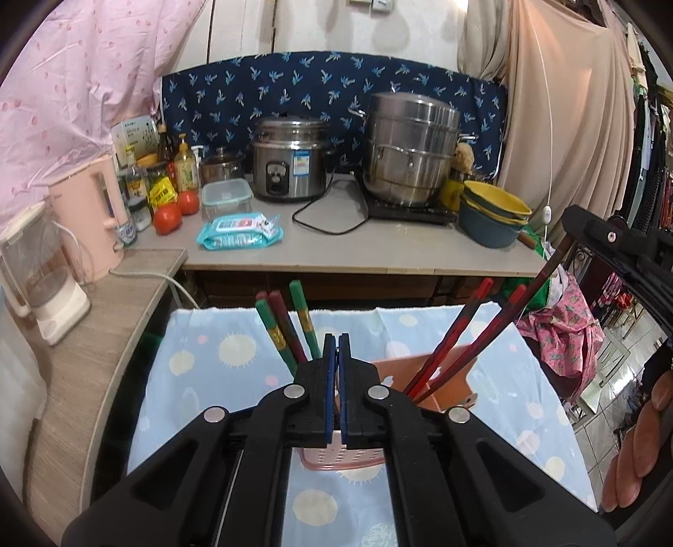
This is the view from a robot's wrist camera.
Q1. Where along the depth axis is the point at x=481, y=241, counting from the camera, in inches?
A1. That's 26.9in.

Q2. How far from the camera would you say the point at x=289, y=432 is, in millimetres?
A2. 63mm from the camera.

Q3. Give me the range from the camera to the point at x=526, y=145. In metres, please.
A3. 0.767m, roughly.

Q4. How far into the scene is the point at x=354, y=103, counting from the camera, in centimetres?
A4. 82.1cm from the camera.

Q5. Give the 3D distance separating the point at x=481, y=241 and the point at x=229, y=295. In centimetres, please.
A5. approx 75.7cm

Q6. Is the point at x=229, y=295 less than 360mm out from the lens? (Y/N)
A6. N

